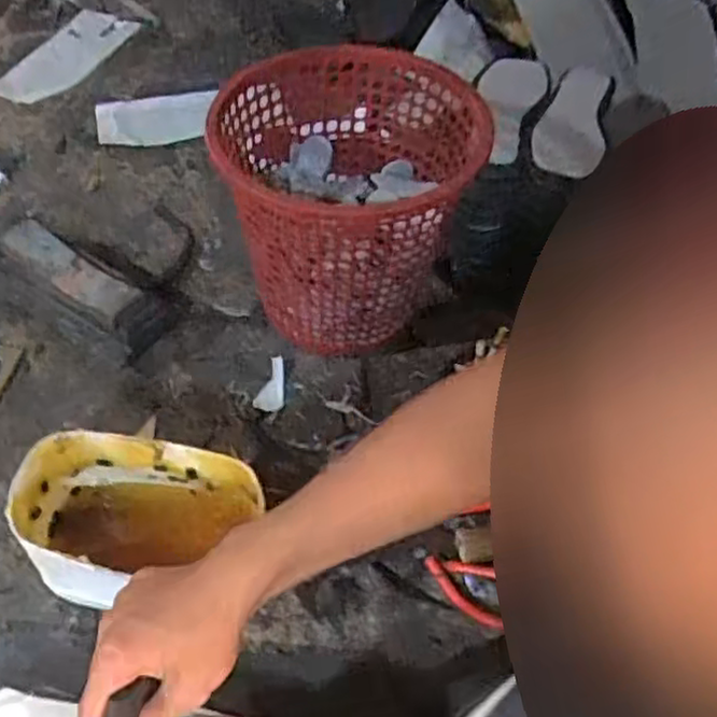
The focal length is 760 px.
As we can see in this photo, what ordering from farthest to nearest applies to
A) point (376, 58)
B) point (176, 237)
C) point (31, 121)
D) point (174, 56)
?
point (174, 56) → point (31, 121) → point (176, 237) → point (376, 58)

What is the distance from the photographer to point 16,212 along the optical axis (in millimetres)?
967

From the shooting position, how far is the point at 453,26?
3.865ft

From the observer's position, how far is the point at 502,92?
963 mm

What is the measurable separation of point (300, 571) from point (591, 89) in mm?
725

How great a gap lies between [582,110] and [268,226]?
17.96 inches

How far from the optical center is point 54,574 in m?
0.584

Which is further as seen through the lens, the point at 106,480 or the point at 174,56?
the point at 174,56

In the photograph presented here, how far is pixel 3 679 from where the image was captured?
1.927 feet

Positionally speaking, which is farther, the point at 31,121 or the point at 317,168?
the point at 31,121

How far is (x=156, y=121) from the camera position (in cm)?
113.9

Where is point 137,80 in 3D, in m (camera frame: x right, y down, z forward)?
(-0.354, -0.444, 1.199)

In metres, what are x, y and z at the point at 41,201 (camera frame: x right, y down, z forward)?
(-0.424, -0.209, 0.986)

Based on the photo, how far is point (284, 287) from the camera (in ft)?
2.457

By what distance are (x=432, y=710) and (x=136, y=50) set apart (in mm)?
1103

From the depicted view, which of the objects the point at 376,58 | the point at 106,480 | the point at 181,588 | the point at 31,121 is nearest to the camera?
the point at 181,588

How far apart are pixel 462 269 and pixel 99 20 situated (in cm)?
83.1

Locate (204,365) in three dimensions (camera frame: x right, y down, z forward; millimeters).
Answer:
(-169, 8, 817)

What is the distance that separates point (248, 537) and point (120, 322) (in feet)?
1.375

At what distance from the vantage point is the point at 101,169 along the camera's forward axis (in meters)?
1.026

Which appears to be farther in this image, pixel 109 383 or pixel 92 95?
pixel 92 95

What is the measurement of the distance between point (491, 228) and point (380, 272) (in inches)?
7.50

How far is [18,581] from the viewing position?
657 millimetres
